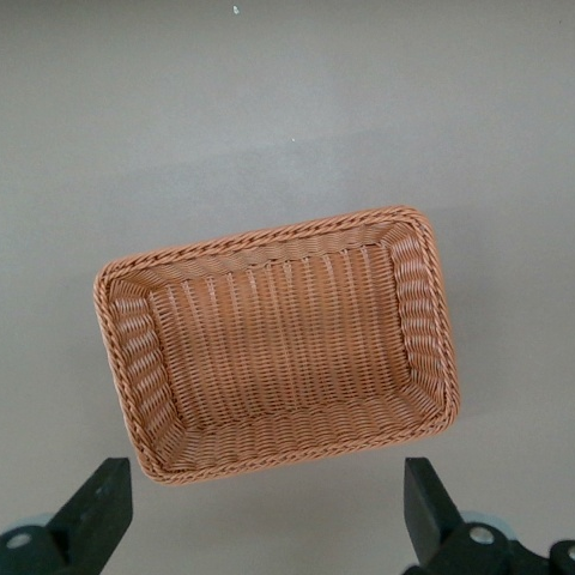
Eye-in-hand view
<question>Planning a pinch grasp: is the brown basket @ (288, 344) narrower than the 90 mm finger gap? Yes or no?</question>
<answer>no</answer>
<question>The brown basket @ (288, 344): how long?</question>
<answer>321 mm</answer>
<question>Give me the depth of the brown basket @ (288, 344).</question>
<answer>497 mm</answer>
